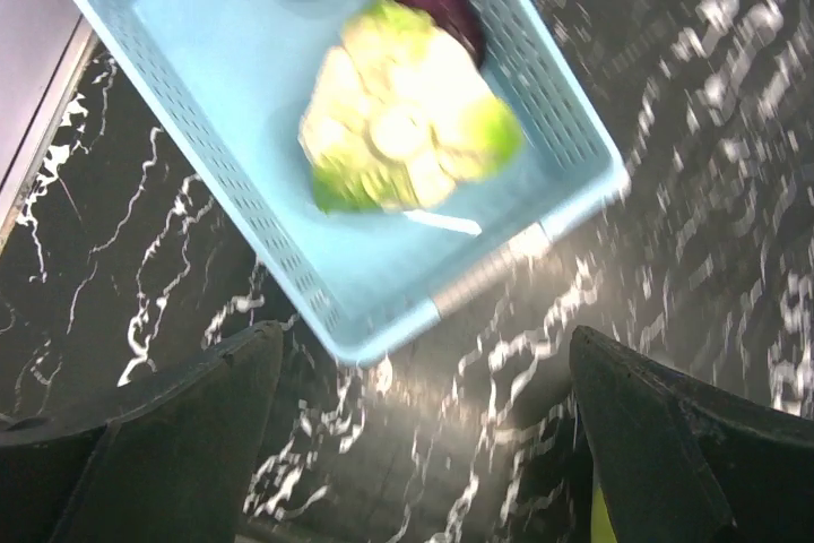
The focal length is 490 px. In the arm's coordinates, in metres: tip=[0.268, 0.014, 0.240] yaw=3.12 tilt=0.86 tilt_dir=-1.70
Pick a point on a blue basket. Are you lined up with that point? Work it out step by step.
Blue basket: pixel (374, 272)
Where the gripper would land, going straight down: (394, 292)
Error right in the image ≈ -0.014 m
Error up in the image ≈ 0.016 m
Image right, in the arm's axes = (cos(yaw), sin(yaw)) = (cos(3.12), sin(3.12)) = (-1.000, 0.022)
Image up, in the arm's axes = (-sin(yaw), cos(yaw)) = (-0.022, -1.000)
Move = error right * image right + error up * image up = -0.014 * (-1.000, 0.022) + 0.016 * (-0.022, -1.000) = (0.014, -0.016) m
Target = tip + move = (0.268, 0.014) + (0.014, -0.016) = (0.282, -0.002) m
Length of the move = sqrt(0.014^2 + (-0.016)^2) = 0.021 m
Lined up (within 0.02 m)? 0.021 >= 0.02, so no
